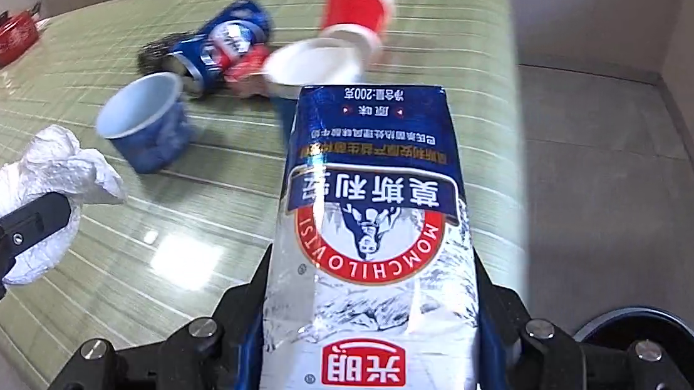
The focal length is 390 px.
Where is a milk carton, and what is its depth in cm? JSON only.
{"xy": [369, 307], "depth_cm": 7.9}
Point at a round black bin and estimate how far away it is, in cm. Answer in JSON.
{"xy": [616, 329], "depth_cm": 34.2}
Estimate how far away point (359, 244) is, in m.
0.086
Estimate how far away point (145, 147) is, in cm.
26.3
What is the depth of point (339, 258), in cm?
8.4
